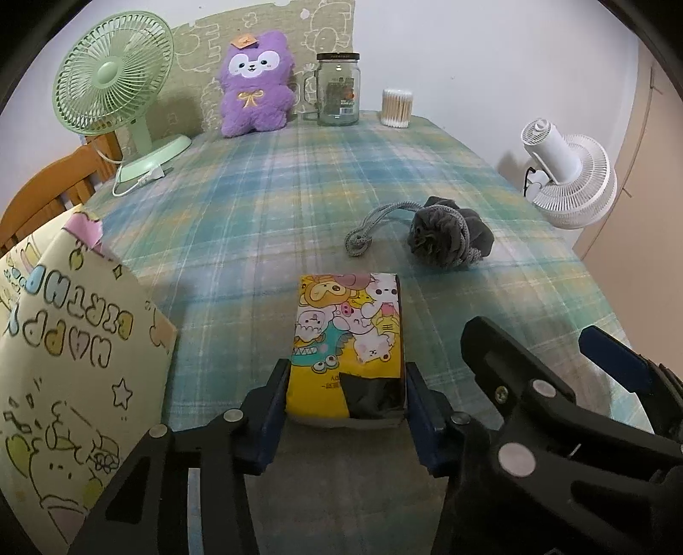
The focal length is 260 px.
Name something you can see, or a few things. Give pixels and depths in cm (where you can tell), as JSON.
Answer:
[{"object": "white floor fan", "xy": [568, 179]}, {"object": "cream birthday gift bag", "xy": [64, 342]}, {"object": "wooden chair", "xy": [47, 188]}, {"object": "cotton swab tub", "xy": [397, 107], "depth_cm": 36.6}, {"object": "purple plush toy", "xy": [256, 90], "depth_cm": 31.8}, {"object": "glass jar", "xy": [337, 90]}]

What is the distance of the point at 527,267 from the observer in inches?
6.98

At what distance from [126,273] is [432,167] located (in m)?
0.320

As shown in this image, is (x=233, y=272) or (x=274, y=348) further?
(x=233, y=272)

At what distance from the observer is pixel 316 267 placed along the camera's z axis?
17.2cm

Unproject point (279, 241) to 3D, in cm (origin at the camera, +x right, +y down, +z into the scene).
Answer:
(-4.8, -4.3, 18.8)

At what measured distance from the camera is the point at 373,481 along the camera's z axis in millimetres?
95

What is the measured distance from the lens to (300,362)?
0.103m

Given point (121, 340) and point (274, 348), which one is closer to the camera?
point (121, 340)

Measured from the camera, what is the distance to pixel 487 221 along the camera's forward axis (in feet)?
0.696

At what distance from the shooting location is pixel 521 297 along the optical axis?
0.518 feet

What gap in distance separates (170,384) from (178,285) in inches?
2.94

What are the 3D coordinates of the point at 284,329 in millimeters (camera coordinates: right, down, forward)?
(-33, 17, 143)

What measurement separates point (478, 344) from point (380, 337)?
0.042 meters

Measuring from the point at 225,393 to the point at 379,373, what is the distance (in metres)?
0.079

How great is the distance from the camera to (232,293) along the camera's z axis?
0.157 meters

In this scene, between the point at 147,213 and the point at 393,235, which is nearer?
the point at 393,235

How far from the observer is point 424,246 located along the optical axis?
0.519 ft
